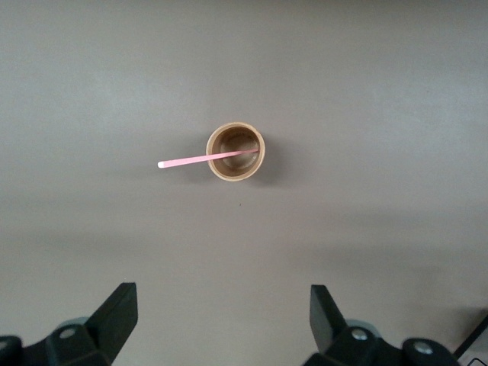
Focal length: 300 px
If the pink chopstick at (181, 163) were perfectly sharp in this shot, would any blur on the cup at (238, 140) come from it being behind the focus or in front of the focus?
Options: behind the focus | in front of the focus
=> behind the focus
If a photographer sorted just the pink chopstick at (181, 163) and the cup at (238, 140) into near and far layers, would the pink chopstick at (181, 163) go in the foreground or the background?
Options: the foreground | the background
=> the foreground
